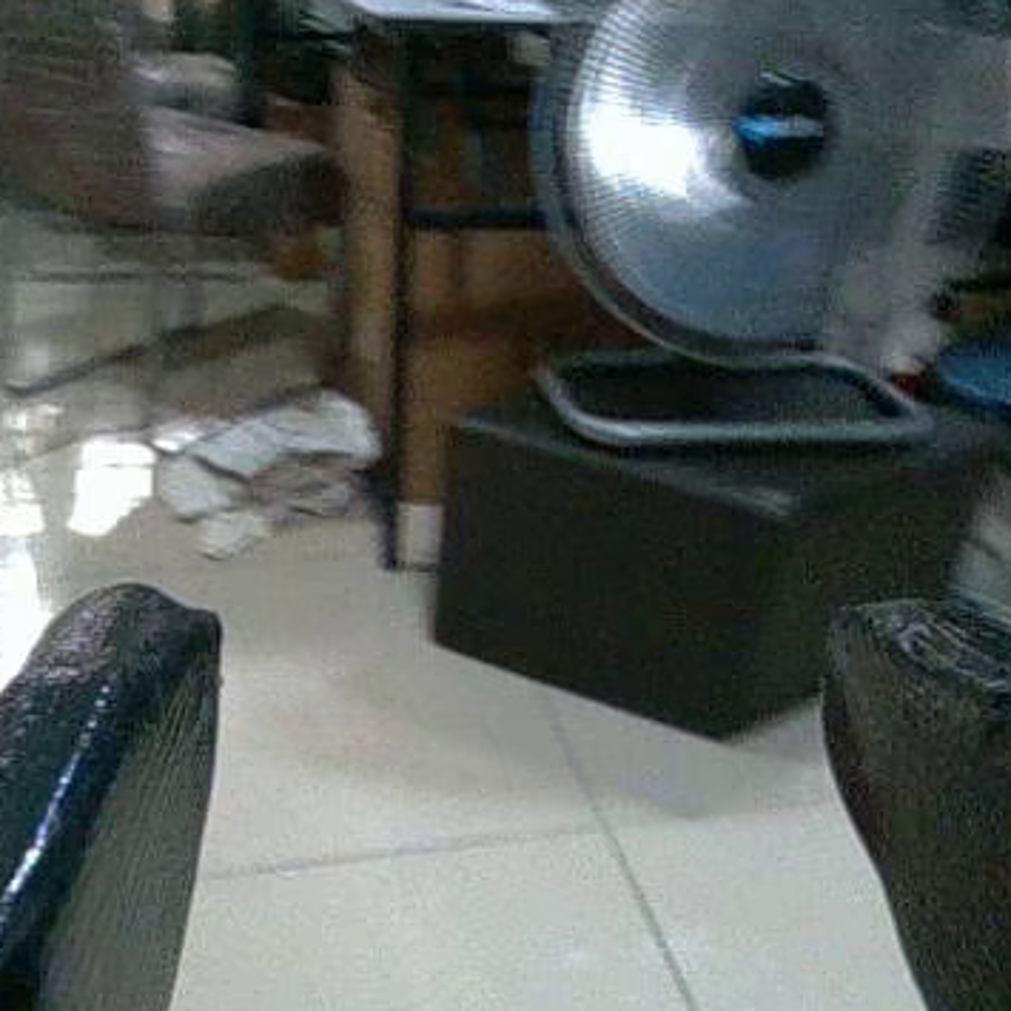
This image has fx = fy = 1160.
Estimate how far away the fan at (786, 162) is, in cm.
108.2
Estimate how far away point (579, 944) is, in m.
1.009
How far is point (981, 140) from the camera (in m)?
1.070
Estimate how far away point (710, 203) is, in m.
1.115
